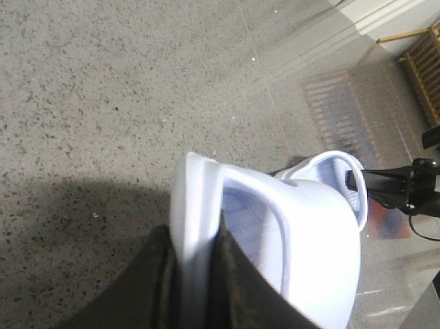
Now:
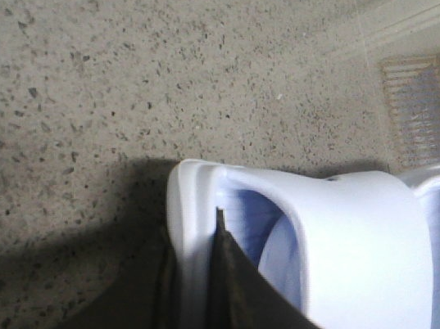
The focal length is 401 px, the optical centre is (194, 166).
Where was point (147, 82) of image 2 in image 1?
[134, 166]
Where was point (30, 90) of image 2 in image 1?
[78, 188]
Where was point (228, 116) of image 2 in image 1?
hidden
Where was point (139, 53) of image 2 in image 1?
[127, 150]
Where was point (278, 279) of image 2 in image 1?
hidden
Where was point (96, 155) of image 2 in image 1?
[115, 216]
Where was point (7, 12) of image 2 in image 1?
[60, 148]
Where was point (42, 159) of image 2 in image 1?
[90, 224]
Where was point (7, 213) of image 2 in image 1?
[81, 255]
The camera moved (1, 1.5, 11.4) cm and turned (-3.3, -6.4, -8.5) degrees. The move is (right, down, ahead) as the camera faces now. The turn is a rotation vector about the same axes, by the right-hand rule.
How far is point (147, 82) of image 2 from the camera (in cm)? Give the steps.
In image 1: (134, 166)
Lens distortion: small
With the camera's turn undone = (134, 166) rotated by (3.3, 6.4, 8.5) degrees = (181, 138)
Disparity in y = 138 - 82 = 56 px
Pixels from centre = 138 - 166 = -28 px
Depth = (focal length * move down - pixels from centre * move ahead) / disparity = (401 * 1.5 - (-28) * 11.4) / 56 = (601.5 - (-319.2)) / 56 = 920.7 / 56 = 16.4 cm
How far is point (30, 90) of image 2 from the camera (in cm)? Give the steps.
In image 1: (78, 188)
Lens distortion: small
With the camera's turn undone = (78, 188) rotated by (3.3, 6.4, 8.5) degrees = (125, 151)
Disparity in x = 125 - 30 = 95 px
Pixels from centre = 125 - 194 = -69 px
Depth = (focal length * move right - pixels from centre * move ahead) / disparity = (401 * 1 - (-69) * 11.4) / 95 = (401 - (-786.6)) / 95 = 1187.6 / 95 = 12.5 cm
